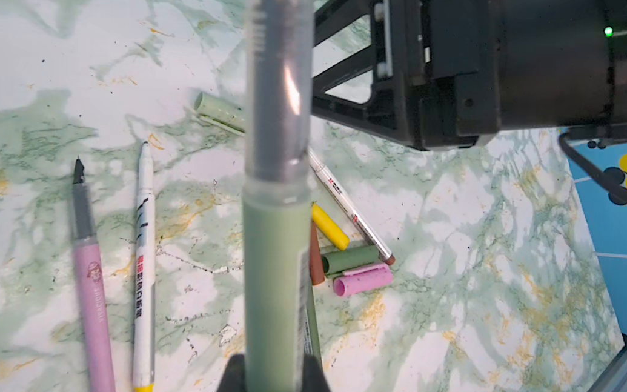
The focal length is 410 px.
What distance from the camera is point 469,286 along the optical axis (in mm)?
439

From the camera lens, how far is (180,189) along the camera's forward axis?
251mm

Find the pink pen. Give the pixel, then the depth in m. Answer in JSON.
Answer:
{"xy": [96, 301], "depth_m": 0.202}

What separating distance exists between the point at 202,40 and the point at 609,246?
0.72 m

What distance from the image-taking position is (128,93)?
0.771ft

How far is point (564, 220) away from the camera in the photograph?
2.047 feet

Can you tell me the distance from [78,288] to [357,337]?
20.4 cm

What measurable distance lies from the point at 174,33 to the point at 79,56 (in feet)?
0.22

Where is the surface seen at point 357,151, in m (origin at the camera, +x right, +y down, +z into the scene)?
(0.038, -0.039, 0.365)

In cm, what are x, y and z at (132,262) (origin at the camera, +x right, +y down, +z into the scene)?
(-10.3, 3.4, 22.6)

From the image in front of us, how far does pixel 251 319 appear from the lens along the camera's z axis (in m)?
0.07

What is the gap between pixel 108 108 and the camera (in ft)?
0.74

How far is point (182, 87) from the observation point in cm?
26.0

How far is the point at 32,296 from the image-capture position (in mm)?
192

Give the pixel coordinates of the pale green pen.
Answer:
[277,240]

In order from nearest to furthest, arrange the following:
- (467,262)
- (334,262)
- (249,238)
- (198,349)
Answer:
(249,238)
(198,349)
(334,262)
(467,262)

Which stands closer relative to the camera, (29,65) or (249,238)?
(249,238)

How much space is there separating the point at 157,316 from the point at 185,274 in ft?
0.09

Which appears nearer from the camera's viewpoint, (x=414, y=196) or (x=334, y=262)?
(x=334, y=262)
